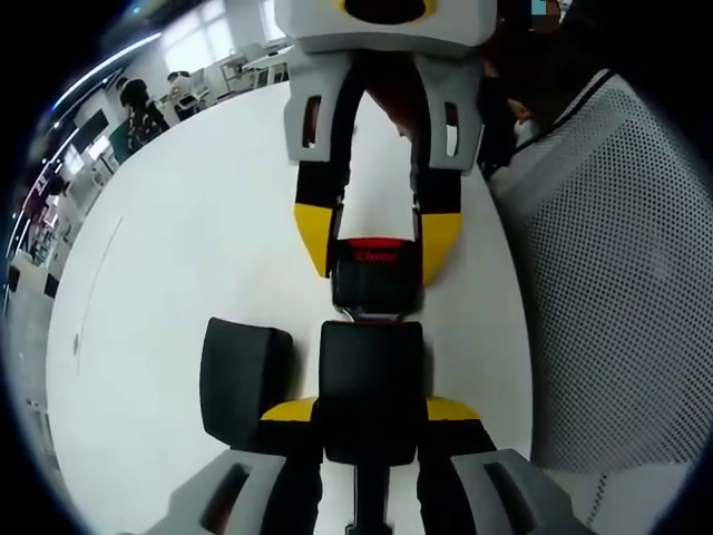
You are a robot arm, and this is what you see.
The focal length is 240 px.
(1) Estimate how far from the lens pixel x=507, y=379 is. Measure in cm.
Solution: 12.4 centimetres
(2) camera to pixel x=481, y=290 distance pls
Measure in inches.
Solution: 5.9 inches
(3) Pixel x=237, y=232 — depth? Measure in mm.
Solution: 184 millimetres
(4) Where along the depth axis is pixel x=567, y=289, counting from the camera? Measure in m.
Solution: 0.126 metres
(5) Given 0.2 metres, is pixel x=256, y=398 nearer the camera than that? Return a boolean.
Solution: true
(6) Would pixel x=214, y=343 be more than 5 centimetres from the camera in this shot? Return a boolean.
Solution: true
